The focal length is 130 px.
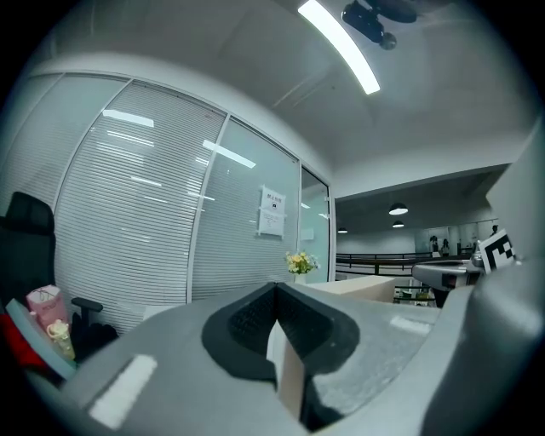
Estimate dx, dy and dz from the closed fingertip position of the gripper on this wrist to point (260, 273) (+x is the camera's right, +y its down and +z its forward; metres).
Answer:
(-0.134, 0.437, 0.992)

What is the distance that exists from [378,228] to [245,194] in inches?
228.84

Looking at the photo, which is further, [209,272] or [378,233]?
[378,233]

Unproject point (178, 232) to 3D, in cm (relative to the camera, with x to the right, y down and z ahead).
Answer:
(-63.4, 8.9, 73.4)

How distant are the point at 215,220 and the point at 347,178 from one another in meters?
2.300

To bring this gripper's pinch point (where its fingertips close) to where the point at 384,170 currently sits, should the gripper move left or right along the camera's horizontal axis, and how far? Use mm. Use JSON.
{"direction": "right", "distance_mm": 1793}

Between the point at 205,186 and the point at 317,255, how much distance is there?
5.492ft

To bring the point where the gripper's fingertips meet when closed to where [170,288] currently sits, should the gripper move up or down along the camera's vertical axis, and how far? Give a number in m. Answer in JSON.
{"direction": "down", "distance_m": 0.397}

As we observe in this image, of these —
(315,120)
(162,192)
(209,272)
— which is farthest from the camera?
(315,120)

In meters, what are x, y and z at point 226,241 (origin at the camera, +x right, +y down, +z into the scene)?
(-0.365, 0.170, 0.953)

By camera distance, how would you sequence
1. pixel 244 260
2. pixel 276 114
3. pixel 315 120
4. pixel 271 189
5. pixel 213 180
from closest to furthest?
pixel 213 180
pixel 244 260
pixel 271 189
pixel 276 114
pixel 315 120

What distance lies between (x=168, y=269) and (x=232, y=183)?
2.619 feet

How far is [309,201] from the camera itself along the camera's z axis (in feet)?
5.901

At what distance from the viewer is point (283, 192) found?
1.412m

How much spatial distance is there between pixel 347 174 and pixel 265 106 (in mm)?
1798

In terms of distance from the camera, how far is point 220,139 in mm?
970

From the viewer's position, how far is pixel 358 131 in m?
1.957

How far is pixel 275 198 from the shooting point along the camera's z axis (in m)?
1.307

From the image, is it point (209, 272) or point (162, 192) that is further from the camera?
point (209, 272)

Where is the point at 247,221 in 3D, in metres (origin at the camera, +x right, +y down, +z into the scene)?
(-0.229, 0.020, 1.085)

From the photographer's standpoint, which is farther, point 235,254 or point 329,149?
point 329,149

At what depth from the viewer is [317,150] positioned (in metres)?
2.070

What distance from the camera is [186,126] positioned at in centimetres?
78.8

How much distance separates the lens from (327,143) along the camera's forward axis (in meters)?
2.350

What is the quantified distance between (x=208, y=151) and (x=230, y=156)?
0.649 feet

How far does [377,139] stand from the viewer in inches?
67.93

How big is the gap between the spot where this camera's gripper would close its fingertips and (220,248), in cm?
91.6
